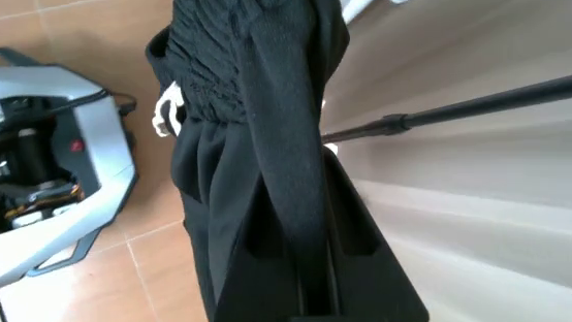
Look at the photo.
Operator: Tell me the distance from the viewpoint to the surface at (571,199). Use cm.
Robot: ~51.6 cm
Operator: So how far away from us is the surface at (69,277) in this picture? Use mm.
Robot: ~1045 mm
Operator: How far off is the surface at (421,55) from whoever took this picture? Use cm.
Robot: ~79.9 cm
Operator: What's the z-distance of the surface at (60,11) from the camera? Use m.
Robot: ~1.056 m
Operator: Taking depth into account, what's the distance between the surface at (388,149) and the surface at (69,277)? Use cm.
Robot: ~109.6 cm
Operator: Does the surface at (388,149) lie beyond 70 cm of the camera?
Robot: yes
